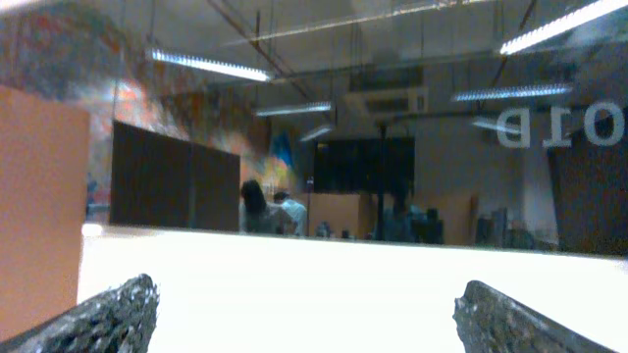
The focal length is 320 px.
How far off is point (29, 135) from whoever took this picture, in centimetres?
89.9 centimetres
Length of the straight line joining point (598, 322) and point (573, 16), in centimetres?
80.8 centimetres
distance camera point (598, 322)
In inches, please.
22.3 inches
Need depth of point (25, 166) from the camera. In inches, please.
34.8 inches
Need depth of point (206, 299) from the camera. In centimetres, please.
84.6 centimetres
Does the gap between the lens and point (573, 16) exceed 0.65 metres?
Yes
